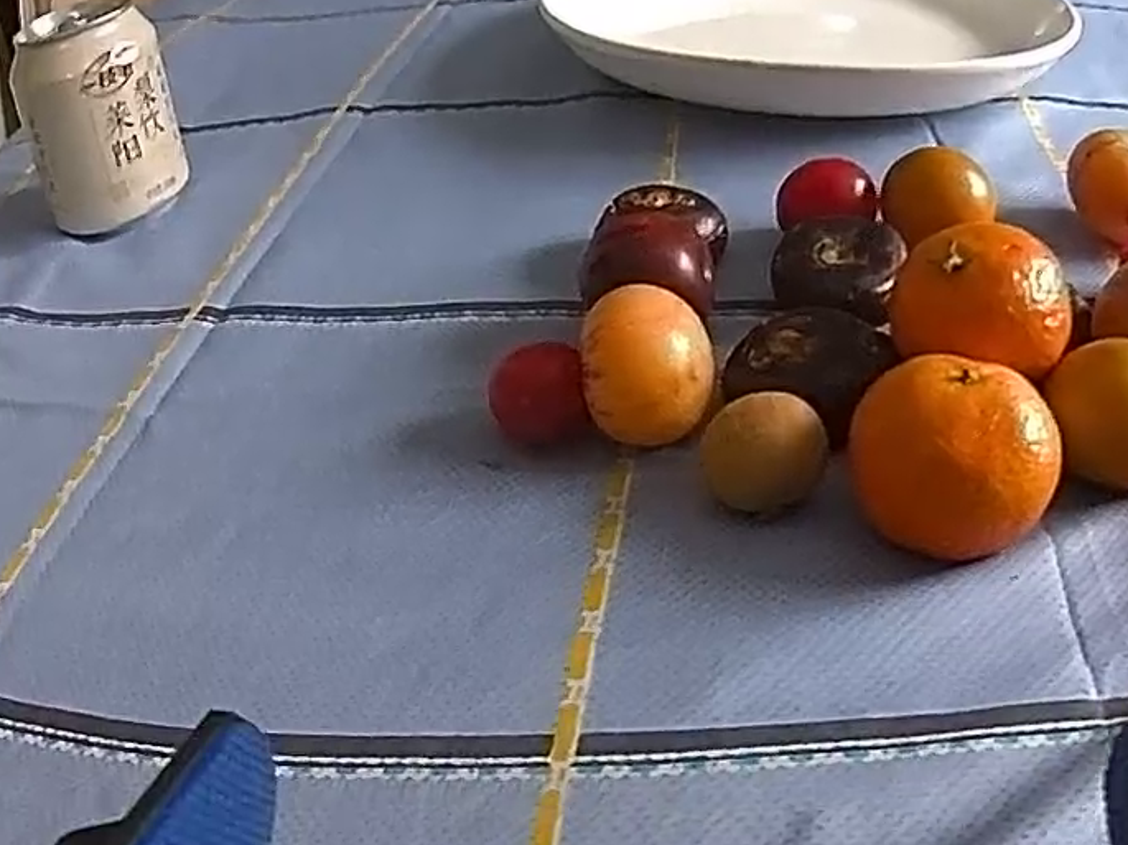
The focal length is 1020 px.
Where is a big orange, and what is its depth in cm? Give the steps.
Pixel: (957, 458)
Opposite edges: (848, 440), (1060, 479)
Size in the image = sqrt((1060 - 848)**2 + (479 - 440)**2) = 216 px
Real size ~ 4.7 cm
Depth = focal length * real size / size in the image = 1020 * 4.7 / 216 = 22.2 cm
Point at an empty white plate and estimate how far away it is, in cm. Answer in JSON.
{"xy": [809, 22], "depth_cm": 51.0}
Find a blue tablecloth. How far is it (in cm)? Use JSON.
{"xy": [372, 511], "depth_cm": 24.3}
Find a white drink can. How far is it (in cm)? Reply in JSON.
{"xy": [101, 116], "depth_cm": 33.6}
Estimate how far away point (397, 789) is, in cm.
17.3
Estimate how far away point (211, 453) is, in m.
0.263
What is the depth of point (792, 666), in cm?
19.4
